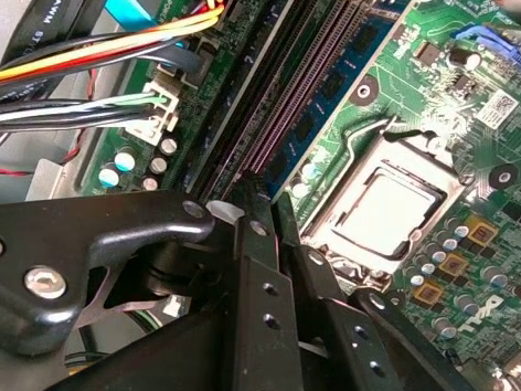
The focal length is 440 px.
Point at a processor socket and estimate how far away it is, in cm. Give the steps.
Position in the image: (396, 193)
Edges: (343, 256), (428, 155)
Size in pixels = √((428 - 343)² + (256 - 155)²) = 132 px
True size ≈ 5.5 cm
Distance = focal length × true size / size in pixels = 440 × 5.5 / 132 = 18.3 cm
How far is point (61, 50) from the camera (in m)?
0.110
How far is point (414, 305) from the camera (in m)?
0.218
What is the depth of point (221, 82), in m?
0.156
